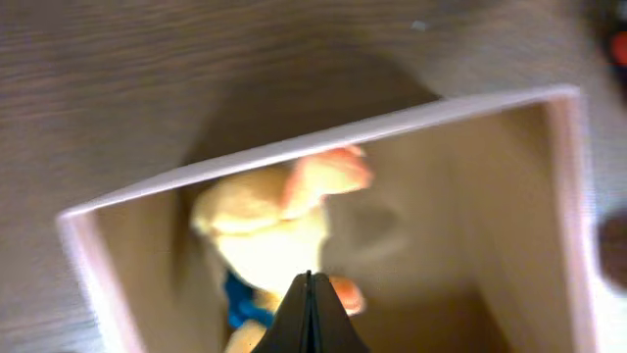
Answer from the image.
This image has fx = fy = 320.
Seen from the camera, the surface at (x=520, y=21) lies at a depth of 0.198 meters.
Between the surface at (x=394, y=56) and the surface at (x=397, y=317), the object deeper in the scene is the surface at (x=397, y=317).
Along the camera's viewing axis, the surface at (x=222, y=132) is 0.210 meters out.
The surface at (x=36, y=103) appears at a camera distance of 0.207 meters.
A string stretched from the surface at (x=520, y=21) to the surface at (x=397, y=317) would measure 0.215 meters.
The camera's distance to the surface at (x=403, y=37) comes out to 0.200 meters.
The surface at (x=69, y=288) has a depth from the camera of 0.230 meters.
